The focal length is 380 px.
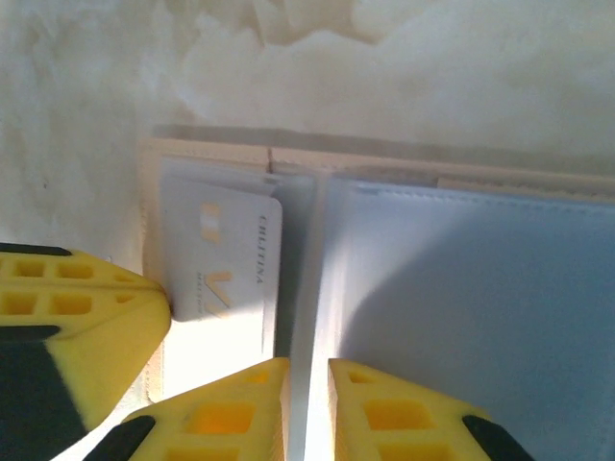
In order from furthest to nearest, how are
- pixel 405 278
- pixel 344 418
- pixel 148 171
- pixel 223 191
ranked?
pixel 148 171 > pixel 223 191 > pixel 405 278 > pixel 344 418

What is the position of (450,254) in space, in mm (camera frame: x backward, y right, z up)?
(-80, 30, -4)

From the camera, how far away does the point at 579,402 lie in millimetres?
74

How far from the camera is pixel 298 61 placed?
102mm

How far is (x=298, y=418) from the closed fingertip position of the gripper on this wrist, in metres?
0.029

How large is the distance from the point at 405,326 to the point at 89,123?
5.85 inches

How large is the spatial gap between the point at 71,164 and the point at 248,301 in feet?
0.383

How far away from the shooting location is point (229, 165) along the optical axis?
11.9 centimetres

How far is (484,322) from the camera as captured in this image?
7.9cm

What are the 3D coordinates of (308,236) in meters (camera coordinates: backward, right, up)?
(-0.106, 0.000, -0.001)

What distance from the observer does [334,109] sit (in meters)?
0.098

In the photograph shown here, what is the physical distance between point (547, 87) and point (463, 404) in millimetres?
63

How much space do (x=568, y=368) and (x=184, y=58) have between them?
135mm

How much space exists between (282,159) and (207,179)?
0.077 ft

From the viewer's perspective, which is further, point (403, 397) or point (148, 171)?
point (148, 171)

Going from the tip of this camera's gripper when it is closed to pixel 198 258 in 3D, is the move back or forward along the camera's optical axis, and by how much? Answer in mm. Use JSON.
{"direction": "forward", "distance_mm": 23}

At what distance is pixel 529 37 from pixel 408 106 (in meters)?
0.026

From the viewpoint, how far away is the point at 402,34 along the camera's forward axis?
87 mm

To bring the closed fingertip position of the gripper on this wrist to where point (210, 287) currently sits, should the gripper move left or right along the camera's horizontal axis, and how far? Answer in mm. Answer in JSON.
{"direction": "left", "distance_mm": 30}

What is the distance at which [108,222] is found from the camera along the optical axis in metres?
0.156

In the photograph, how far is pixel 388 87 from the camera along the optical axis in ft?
0.296

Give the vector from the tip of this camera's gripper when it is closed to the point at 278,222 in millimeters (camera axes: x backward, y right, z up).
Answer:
(-3, -8, 38)

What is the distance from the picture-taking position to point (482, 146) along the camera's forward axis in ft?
0.266

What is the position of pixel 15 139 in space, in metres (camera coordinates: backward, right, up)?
(-0.191, -0.149, 0.048)

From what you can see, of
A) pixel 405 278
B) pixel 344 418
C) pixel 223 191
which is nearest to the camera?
pixel 344 418

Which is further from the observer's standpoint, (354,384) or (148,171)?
(148,171)

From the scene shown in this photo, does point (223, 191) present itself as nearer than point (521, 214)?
No
